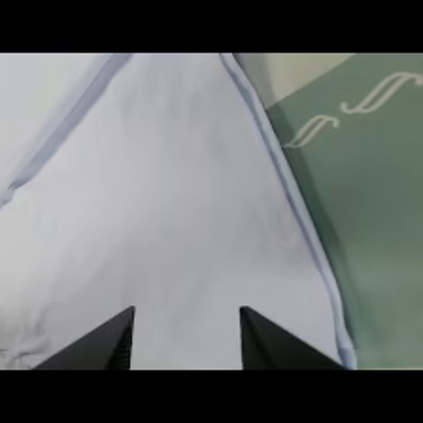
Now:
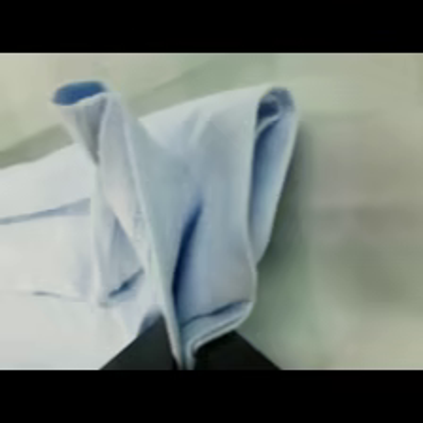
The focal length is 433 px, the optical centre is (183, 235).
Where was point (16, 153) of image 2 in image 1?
out of view
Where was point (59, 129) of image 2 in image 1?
out of view
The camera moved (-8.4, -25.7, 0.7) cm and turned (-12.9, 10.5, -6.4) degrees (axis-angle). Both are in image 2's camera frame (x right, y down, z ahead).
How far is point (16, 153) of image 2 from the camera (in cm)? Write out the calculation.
In image 1: out of view, so can't triangulate
Depth by eye ≈ 25.0 cm
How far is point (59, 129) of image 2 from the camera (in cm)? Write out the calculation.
In image 1: out of view, so can't triangulate
Depth by eye ≈ 22.2 cm
